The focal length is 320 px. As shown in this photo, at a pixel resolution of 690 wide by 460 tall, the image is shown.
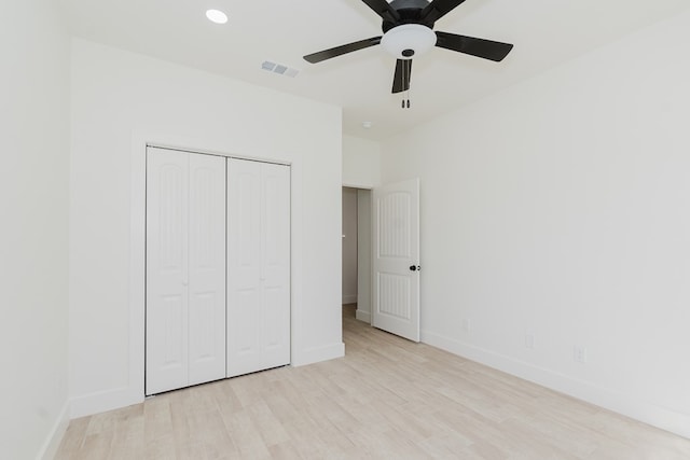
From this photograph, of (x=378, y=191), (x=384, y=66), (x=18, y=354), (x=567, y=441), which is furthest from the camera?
(x=378, y=191)

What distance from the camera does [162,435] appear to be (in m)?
2.15

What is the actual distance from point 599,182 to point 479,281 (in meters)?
1.44

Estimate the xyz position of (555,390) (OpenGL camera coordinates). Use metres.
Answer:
(1.81, -1.38, -2.79)

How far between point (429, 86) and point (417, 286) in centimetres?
228

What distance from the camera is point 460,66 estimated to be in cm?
283

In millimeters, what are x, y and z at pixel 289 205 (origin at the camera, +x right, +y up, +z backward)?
(-584, 261, -3408)

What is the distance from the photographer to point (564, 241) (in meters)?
2.80

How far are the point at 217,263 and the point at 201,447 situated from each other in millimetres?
1457

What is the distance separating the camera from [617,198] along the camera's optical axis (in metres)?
2.49

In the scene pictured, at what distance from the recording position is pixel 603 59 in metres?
2.56

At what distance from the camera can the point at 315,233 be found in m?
3.51

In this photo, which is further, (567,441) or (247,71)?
(247,71)

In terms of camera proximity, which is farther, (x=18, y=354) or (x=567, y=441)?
(x=567, y=441)

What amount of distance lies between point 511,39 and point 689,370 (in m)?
2.59

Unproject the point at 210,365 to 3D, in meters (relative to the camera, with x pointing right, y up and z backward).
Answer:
(-1.22, -1.23, -2.94)

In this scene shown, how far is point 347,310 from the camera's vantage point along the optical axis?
5.96 m

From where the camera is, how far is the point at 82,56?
2.47 meters

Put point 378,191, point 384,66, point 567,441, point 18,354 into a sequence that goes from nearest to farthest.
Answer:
point 18,354 < point 567,441 < point 384,66 < point 378,191

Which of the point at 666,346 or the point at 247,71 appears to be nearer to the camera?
the point at 666,346

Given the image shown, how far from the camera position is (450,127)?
3.87m

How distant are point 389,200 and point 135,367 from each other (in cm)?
337

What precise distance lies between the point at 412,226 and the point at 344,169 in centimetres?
127
